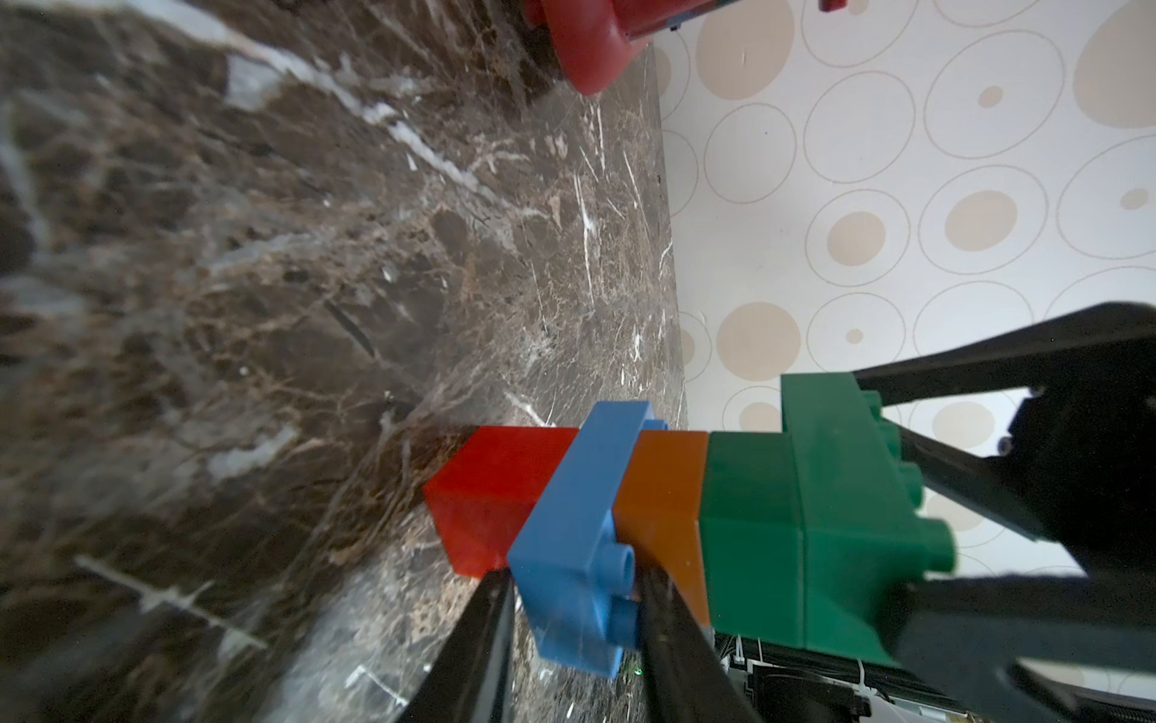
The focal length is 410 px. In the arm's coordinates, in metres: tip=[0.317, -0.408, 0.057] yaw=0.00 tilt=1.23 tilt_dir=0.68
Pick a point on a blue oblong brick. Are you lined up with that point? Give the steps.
Blue oblong brick: at (575, 532)
Spot straight below the gripper: (572, 590)
Gap right in the picture ≈ -0.009 m
Gap up in the picture ≈ 0.015 m
Picture right, in the arm's axes = (cos(yaw), sin(yaw)) = (cos(0.00), sin(0.00)) = (1.000, 0.000)
Picture up, in the arm's axes = (-sin(yaw), cos(yaw)) = (0.000, 1.000)
Move = gap right * picture right + gap up * picture up = -0.009 * (1.000, 0.000) + 0.015 * (0.000, 1.000) = (-0.009, 0.015) m
Goal = tip + move = (0.317, -0.408) + (-0.009, 0.015) = (0.308, -0.393) m
Length of the move = sqrt((-0.009)^2 + 0.015^2) = 0.017 m
Lined up (within 0.02 m)? 0.017 < 0.02, so yes
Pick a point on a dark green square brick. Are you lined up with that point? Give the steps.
Dark green square brick: at (751, 532)
Spot straight below the gripper: (572, 590)
Gap right in the picture ≈ 0.000 m
Gap up in the picture ≈ 0.016 m
Picture right, in the arm's axes = (cos(yaw), sin(yaw)) = (cos(0.00), sin(0.00)) = (1.000, 0.000)
Picture up, in the arm's axes = (-sin(yaw), cos(yaw)) = (0.000, 1.000)
Move = gap right * picture right + gap up * picture up = 0.000 * (1.000, 0.000) + 0.016 * (0.000, 1.000) = (0.000, 0.016) m
Goal = tip + move = (0.317, -0.408) + (0.000, 0.016) = (0.317, -0.392) m
Length of the move = sqrt(0.000^2 + 0.016^2) = 0.016 m
Lined up (within 0.02 m)? 0.016 < 0.02, so yes
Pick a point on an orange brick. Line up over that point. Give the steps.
Orange brick: at (663, 500)
Spot straight below the gripper: (572, 590)
Gap right in the picture ≈ 0.002 m
Gap up in the picture ≈ 0.020 m
Picture right, in the arm's axes = (cos(yaw), sin(yaw)) = (cos(0.00), sin(0.00)) = (1.000, 0.000)
Picture up, in the arm's axes = (-sin(yaw), cos(yaw)) = (0.000, 1.000)
Move = gap right * picture right + gap up * picture up = 0.002 * (1.000, 0.000) + 0.020 * (0.000, 1.000) = (0.002, 0.020) m
Goal = tip + move = (0.317, -0.408) + (0.002, 0.020) = (0.319, -0.388) m
Length of the move = sqrt(0.002^2 + 0.020^2) = 0.02010 m
Lined up already (within 0.02 m)? 0.02010 >= 0.02, so no
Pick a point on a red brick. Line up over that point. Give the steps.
Red brick: at (494, 494)
Spot straight below the gripper: (572, 590)
Gap right in the picture ≈ 0.001 m
Gap up in the picture ≈ 0.019 m
Picture right, in the arm's axes = (cos(yaw), sin(yaw)) = (cos(0.00), sin(0.00)) = (1.000, 0.000)
Picture up, in the arm's axes = (-sin(yaw), cos(yaw)) = (0.000, 1.000)
Move = gap right * picture right + gap up * picture up = 0.001 * (1.000, 0.000) + 0.019 * (0.000, 1.000) = (0.001, 0.019) m
Goal = tip + move = (0.317, -0.408) + (0.001, 0.019) = (0.318, -0.389) m
Length of the move = sqrt(0.001^2 + 0.019^2) = 0.019 m
Lined up already (within 0.02 m)? 0.019 < 0.02, so yes
